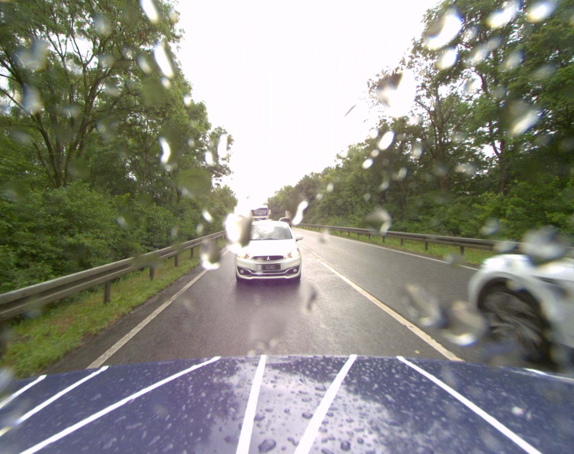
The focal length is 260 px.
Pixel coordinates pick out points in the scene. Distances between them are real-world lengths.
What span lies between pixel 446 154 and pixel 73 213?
2325 centimetres

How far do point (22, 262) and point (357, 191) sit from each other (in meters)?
31.4

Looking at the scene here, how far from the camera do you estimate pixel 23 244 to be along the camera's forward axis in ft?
15.8

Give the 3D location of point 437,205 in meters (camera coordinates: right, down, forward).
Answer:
(9.00, -1.32, 16.88)

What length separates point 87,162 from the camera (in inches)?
574

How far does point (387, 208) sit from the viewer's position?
2104 centimetres

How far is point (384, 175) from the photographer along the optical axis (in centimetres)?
2000

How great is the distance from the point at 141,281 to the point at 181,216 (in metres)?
9.46

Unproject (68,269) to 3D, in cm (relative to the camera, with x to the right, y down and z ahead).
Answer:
(-485, 95, 548)

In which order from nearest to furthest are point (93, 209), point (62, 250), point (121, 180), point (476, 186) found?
point (62, 250)
point (93, 209)
point (121, 180)
point (476, 186)

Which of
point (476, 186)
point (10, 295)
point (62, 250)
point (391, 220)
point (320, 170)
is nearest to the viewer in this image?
point (10, 295)

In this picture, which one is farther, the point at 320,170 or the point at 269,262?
the point at 320,170

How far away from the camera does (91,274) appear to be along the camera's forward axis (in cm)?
561

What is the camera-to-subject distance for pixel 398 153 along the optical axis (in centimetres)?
2242

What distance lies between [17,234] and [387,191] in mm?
21873

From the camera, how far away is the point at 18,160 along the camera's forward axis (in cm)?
619

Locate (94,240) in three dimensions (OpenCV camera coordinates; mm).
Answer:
(-4879, 344, 6304)

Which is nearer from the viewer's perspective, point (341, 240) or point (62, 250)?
point (62, 250)

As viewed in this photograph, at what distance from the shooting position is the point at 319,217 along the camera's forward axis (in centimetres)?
4035

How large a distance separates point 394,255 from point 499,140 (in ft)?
18.9

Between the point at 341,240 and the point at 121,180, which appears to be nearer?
the point at 121,180

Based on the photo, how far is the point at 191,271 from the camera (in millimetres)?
8134

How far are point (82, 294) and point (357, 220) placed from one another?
2177cm
